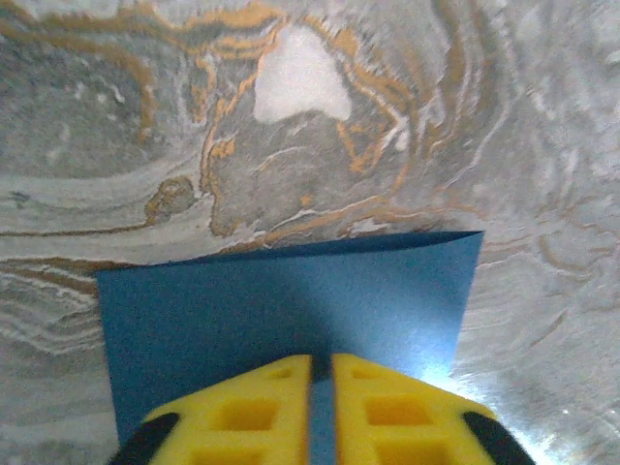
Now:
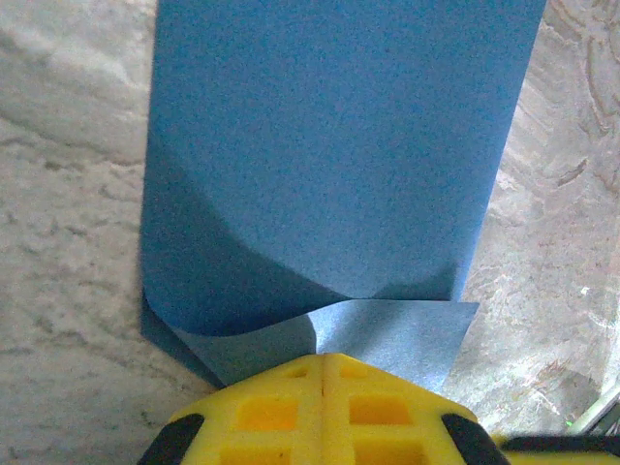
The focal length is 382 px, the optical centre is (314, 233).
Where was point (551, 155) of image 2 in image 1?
[514, 334]
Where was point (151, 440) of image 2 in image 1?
on the gripper
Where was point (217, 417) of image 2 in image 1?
on the gripper
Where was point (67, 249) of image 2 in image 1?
out of view
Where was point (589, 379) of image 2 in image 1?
out of view
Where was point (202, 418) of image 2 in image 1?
on the gripper
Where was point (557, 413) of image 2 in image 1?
out of view
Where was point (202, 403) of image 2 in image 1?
on the gripper
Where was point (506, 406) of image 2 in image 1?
out of view
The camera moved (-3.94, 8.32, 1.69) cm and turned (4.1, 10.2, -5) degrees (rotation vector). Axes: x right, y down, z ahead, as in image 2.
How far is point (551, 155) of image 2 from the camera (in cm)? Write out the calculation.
Match in image 1: (514, 334)
Lens distortion: small
Corrected for the turn = (514, 334) rotated by (-4.1, -10.2, 5) degrees = (427, 369)
Shift in y = 369 - 155 = 214 px
Pixels from centre = 369 - 233 = 136 px
Depth = (focal length · move down - pixels from centre · move ahead) / shift = (382 · 8.32 - 136 · 1.69) / 214 = (3178.24 - 229.84) / 214 = 2948.4 / 214 = 13.8 cm
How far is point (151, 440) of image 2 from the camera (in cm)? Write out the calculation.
Match in image 1: it moves with the camera, so can't triangulate
Depth ≈ 7.1 cm
